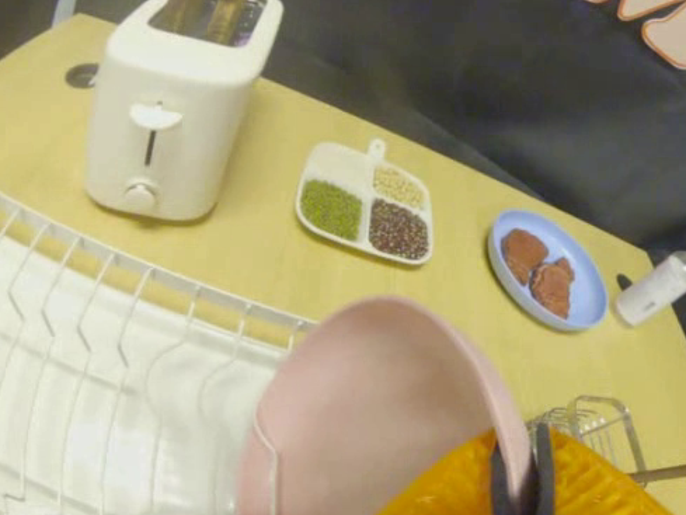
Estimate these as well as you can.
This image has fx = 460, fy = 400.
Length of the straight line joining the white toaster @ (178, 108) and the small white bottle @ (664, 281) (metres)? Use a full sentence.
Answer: The white toaster @ (178, 108) and the small white bottle @ (664, 281) sit about 0.684 m from each other.
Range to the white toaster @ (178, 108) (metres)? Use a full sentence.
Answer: From where the picture was taken, the white toaster @ (178, 108) is about 0.329 m away.
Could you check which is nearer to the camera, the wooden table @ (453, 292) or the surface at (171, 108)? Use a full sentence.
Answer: From the camera's viewpoint, the closer of the wooden table @ (453, 292) and the surface at (171, 108) is the surface at (171, 108).
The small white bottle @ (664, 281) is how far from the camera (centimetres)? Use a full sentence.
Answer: Measured from the camera, the small white bottle @ (664, 281) is 57.1 cm away.
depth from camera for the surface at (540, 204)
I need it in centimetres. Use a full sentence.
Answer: The surface at (540, 204) has a depth from the camera of 78.0 cm.
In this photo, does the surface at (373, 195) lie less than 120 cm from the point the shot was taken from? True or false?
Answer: True.
